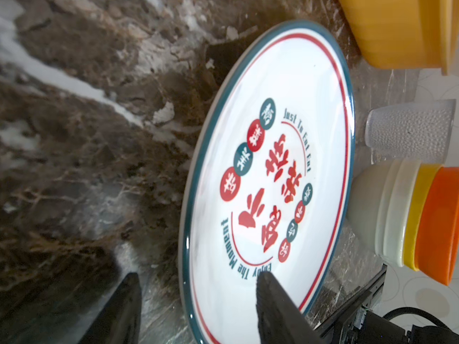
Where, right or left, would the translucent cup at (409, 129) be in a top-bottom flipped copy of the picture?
Right
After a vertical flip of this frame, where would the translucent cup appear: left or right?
Right
